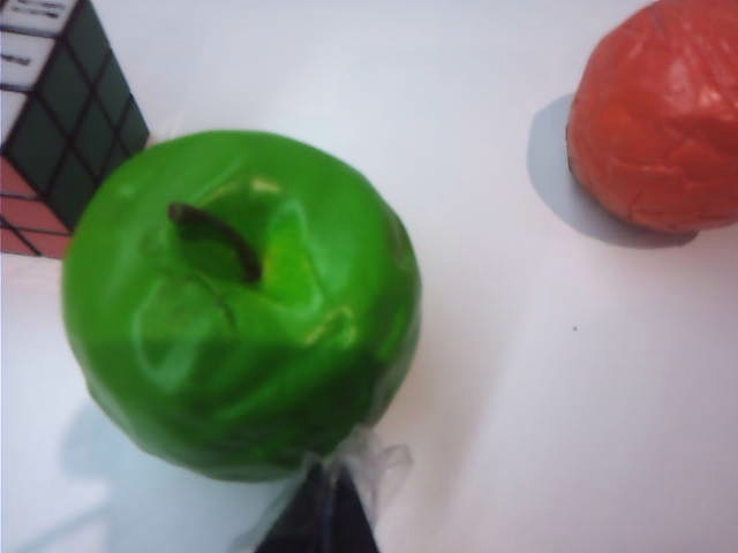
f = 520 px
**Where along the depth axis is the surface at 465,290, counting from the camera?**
0.179m

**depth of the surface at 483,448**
0.158m

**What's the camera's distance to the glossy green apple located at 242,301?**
0.097m

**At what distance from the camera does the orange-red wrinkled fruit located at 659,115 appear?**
0.145m

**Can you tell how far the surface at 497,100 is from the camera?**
0.217m

